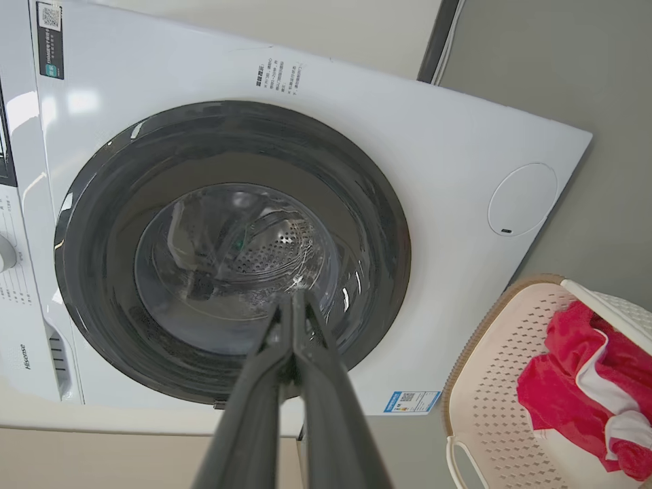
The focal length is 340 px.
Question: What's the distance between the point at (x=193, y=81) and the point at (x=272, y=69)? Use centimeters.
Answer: 8.2 cm

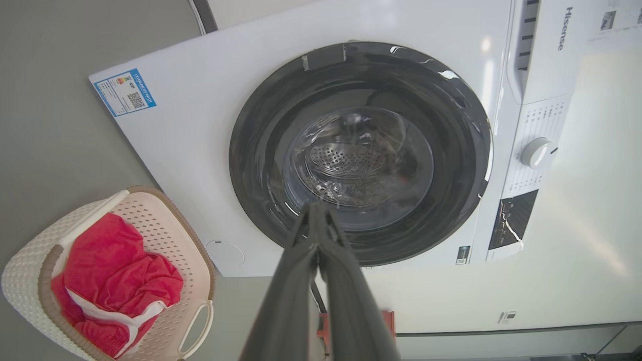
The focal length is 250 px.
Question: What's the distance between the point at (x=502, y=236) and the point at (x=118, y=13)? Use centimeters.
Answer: 99.0 cm

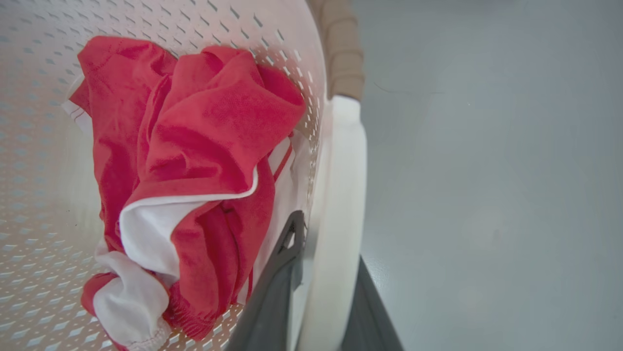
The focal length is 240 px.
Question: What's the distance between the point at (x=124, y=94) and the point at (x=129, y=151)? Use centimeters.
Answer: 4.1 cm

